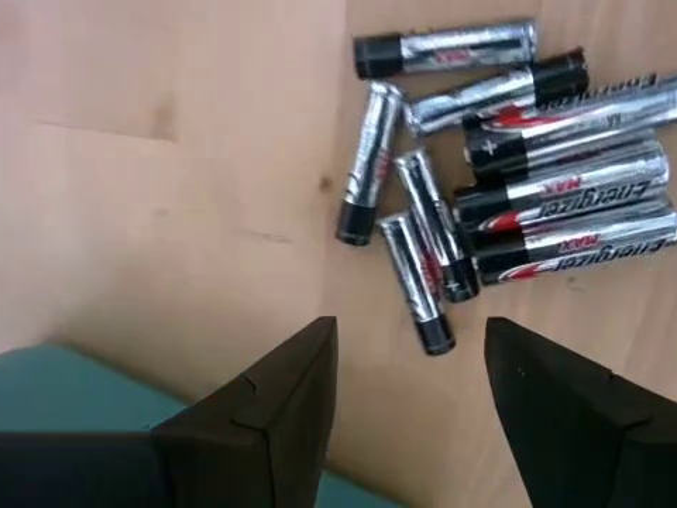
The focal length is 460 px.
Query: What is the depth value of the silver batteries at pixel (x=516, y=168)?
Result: 10.7 centimeters
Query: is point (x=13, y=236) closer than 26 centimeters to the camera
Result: yep
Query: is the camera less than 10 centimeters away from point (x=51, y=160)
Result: nope
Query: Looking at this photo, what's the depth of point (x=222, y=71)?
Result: 12.6 centimeters
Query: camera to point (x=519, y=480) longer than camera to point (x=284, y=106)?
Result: yep
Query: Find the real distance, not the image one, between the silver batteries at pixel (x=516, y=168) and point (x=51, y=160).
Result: 13.7 centimeters
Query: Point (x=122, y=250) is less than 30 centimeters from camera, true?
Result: yep
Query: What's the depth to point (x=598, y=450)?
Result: 6.1 centimeters
